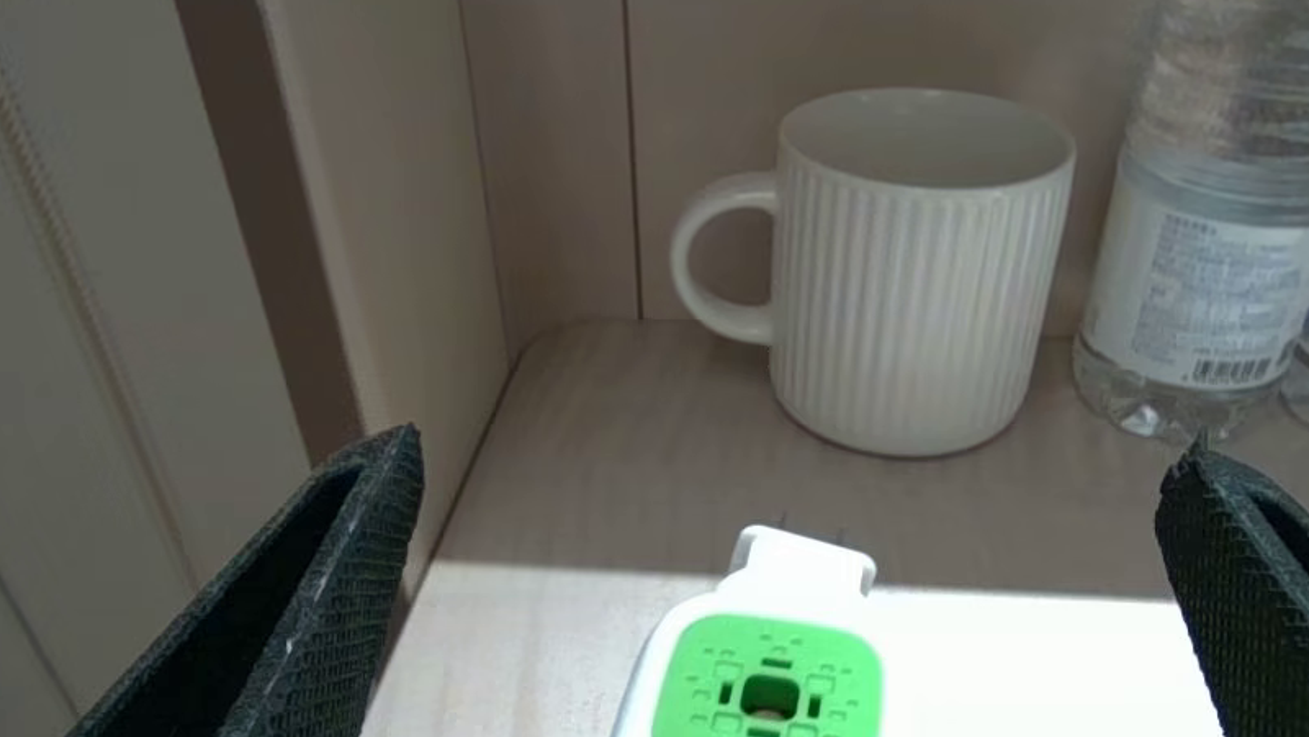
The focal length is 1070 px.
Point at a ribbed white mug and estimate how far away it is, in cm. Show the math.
Location: (912, 271)
Endpoints: (678, 221), (1047, 301)
Span in pixels = √((1047 − 678)² + (301 − 221)²) = 378 px
Physical span ≈ 12.3 cm
Depth = focal length × physical span ÷ span in pixels = 1070 × 12.3 ÷ 378 = 34.8 cm
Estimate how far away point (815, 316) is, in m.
0.348
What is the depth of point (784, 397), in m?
0.378
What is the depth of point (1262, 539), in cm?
10.3
